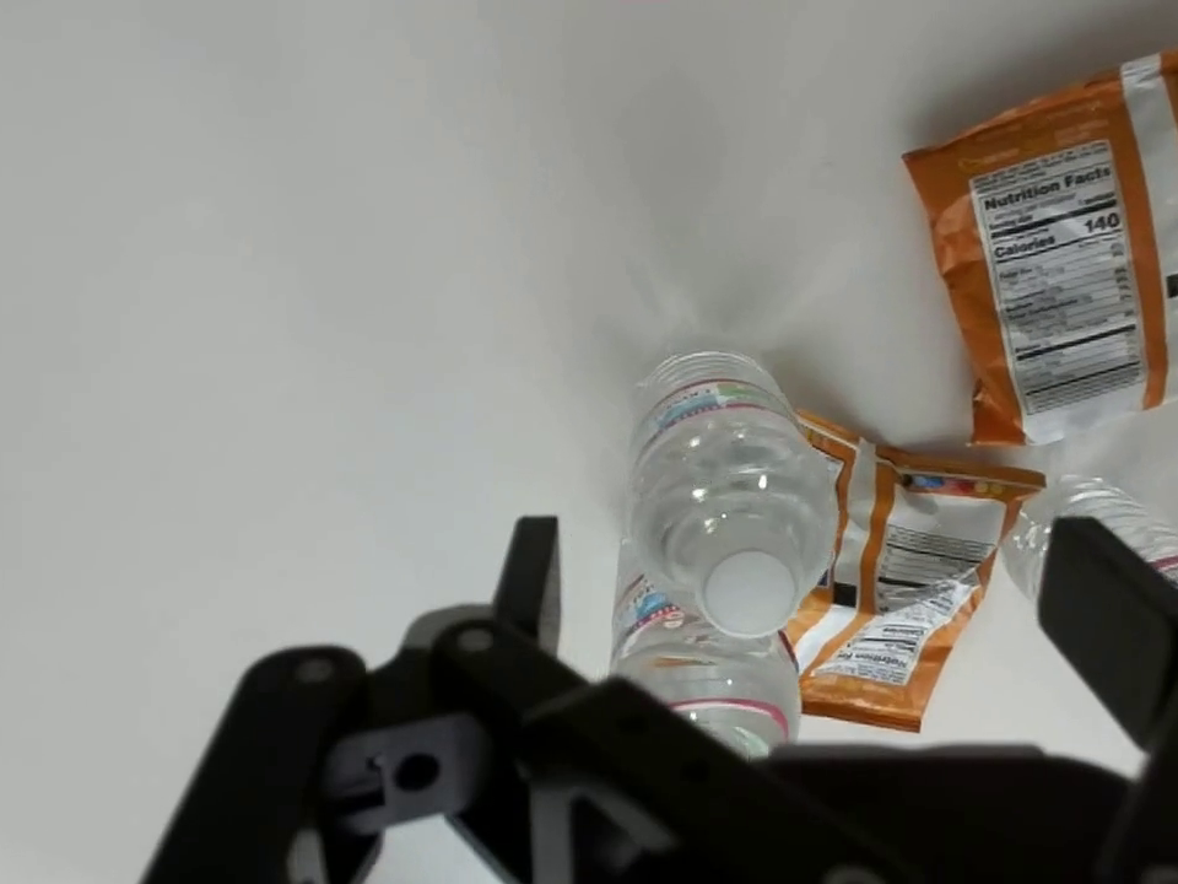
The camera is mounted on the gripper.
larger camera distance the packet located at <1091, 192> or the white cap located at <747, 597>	The packet.
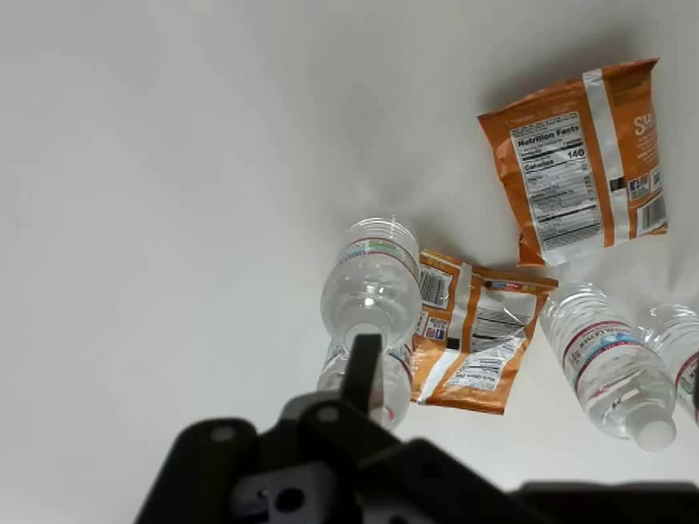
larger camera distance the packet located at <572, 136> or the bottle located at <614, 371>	The packet.
